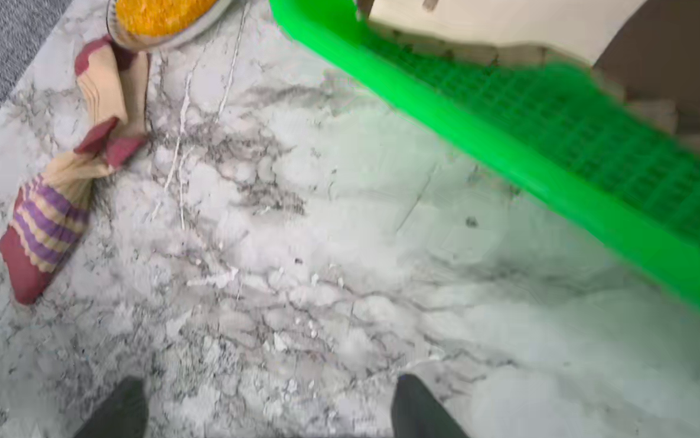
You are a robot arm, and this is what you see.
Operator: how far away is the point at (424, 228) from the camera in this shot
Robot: 28.2cm
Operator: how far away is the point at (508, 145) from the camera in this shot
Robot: 18.0cm
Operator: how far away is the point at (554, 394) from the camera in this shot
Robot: 23.8cm
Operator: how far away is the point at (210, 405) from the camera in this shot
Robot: 28.2cm
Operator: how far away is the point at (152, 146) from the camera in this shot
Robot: 38.5cm
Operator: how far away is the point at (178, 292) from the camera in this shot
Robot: 31.9cm
